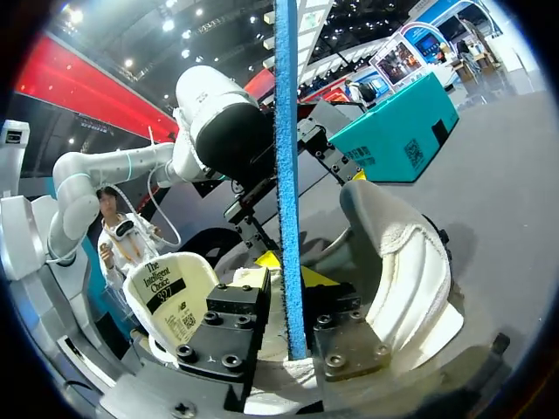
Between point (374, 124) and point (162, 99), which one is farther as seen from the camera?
point (162, 99)

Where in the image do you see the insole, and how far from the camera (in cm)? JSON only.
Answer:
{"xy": [286, 132], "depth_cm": 6.4}

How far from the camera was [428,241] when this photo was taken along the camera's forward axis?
7.4 cm

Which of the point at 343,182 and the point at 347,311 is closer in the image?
the point at 347,311

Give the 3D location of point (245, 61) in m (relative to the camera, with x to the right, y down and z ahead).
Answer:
(-1.311, -4.862, 5.029)

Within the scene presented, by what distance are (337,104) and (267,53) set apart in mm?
4909

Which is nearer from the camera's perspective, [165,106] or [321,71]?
[165,106]

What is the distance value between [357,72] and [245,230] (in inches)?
324.70

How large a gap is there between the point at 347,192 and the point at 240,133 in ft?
0.323

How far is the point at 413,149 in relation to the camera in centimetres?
26.2

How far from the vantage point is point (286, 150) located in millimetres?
64

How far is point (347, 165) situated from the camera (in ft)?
0.493

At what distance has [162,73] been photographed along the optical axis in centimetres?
356.3

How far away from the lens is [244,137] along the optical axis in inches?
5.94

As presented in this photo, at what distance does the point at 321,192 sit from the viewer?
0.673 metres

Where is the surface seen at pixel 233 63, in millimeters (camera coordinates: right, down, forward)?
(-1685, -4655, 4834)

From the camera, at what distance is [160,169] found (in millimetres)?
558

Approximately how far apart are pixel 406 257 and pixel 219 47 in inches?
254.98
